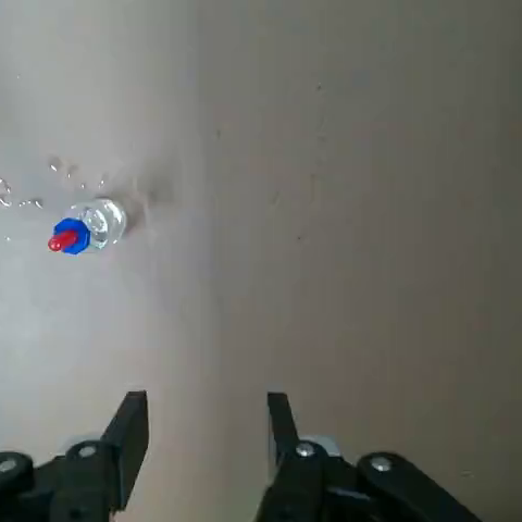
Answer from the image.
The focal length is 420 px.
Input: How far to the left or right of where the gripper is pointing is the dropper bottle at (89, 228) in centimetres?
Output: left 13.4 centimeters
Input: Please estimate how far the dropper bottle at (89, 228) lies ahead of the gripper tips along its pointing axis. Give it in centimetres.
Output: approx. 27.1 centimeters
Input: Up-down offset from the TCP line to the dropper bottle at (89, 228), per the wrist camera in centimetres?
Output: up 5.7 centimeters
